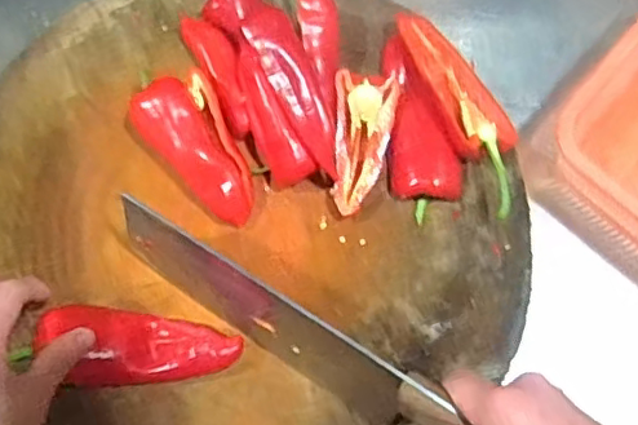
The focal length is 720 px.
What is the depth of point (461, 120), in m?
0.520
